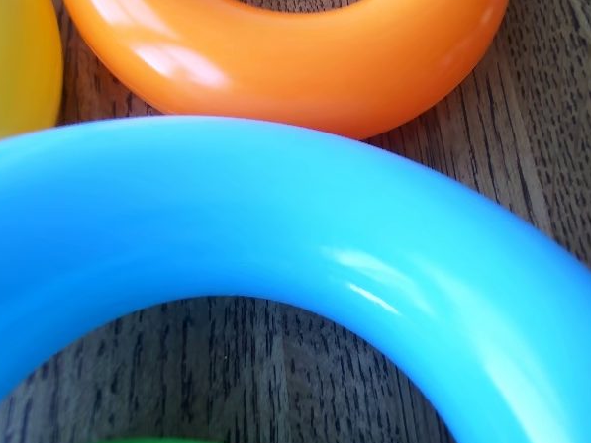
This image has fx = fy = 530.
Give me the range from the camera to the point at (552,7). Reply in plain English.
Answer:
4.8 in.
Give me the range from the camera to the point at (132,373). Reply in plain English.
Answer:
3.4 in.
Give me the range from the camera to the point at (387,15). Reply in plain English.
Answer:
3.5 in.
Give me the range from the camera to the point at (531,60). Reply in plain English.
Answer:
4.6 in.
